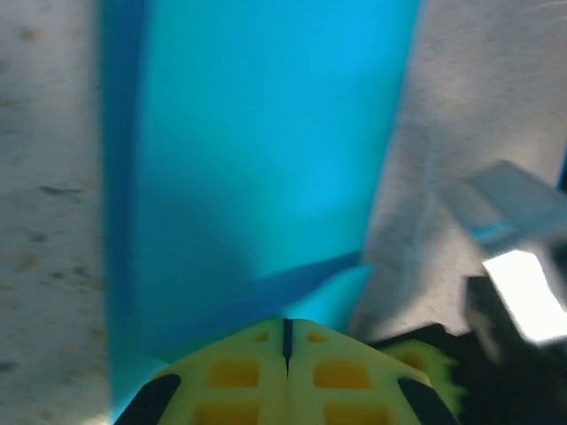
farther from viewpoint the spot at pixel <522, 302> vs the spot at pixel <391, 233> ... the spot at pixel <391, 233>
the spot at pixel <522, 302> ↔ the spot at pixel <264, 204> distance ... 3 in
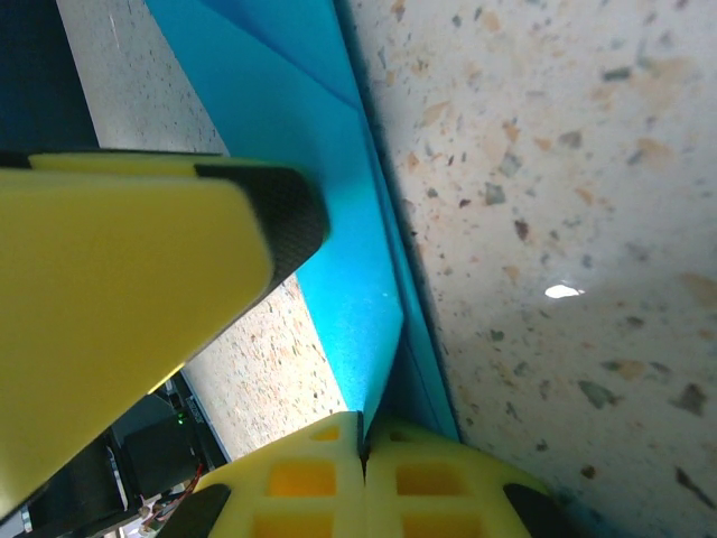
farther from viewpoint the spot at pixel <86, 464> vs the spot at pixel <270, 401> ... the spot at pixel <86, 464>
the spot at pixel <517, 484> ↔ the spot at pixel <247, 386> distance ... 7 in
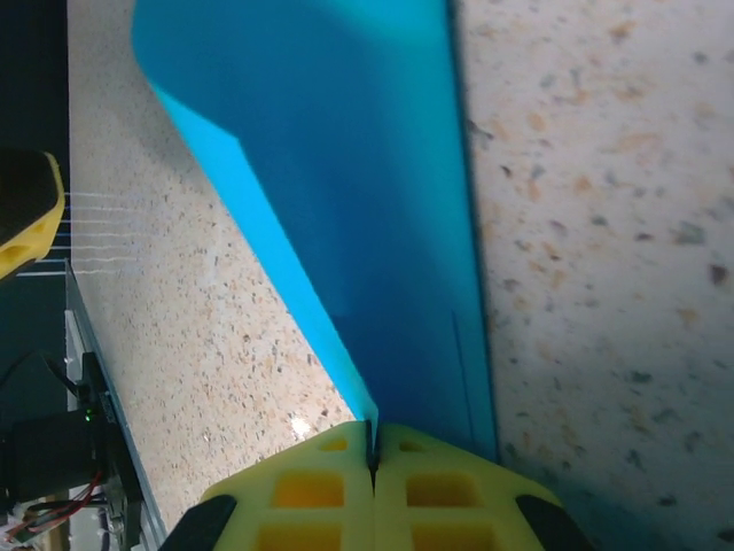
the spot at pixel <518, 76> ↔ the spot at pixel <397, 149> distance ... 1 in
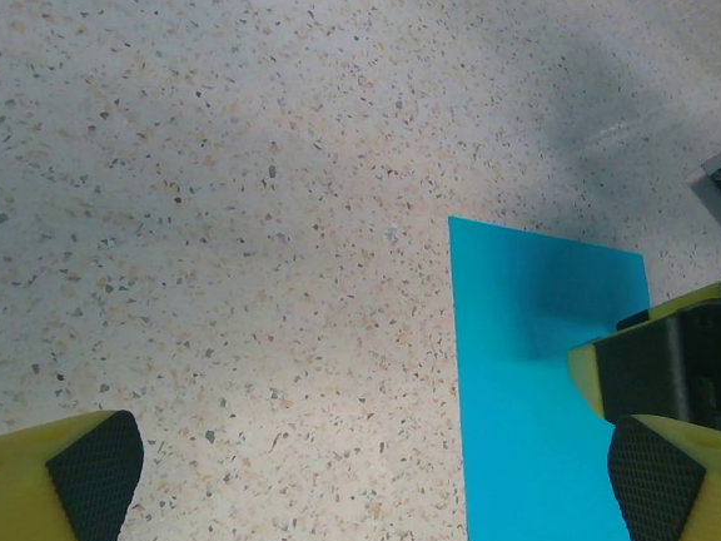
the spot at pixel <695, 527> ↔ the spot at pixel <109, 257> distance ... 7 in
